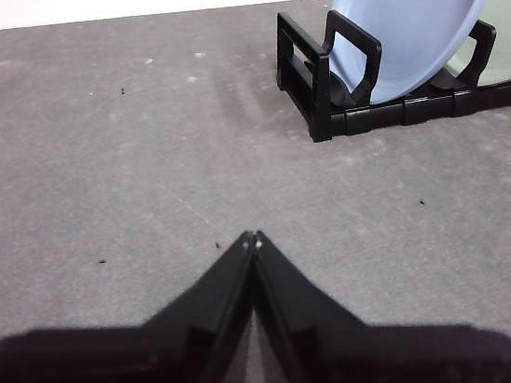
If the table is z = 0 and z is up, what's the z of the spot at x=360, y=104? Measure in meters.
Its height is 0.02 meters.
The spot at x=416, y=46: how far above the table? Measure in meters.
Its height is 0.06 meters.
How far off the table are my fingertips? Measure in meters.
I'd estimate 0.10 meters.
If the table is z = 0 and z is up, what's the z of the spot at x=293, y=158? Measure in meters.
It's 0.00 meters up.
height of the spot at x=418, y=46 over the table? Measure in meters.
Its height is 0.06 meters.
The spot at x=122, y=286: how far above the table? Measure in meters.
Its height is 0.00 meters.
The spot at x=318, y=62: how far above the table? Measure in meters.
Its height is 0.07 meters.
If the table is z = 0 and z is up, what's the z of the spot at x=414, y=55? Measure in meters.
Its height is 0.06 meters.
